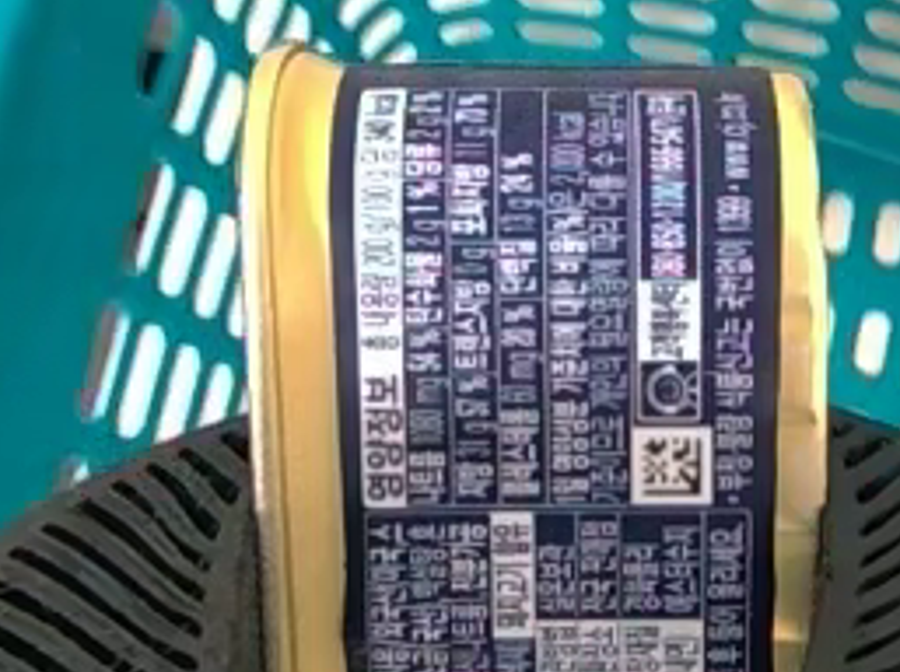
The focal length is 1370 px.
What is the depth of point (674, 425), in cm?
11.6
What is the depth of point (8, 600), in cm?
10.2
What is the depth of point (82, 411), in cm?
28.8
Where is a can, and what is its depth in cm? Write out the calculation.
Pixel: (537, 288)
Edges: (264, 544), (817, 517)
Apparent span = sqrt((817 - 264)**2 + (544 - 517)**2) = 554 px
Actual span ~ 4.7 cm
Depth = focal length * actual span / apparent span = 1370 * 4.7 / 554 = 11.6 cm
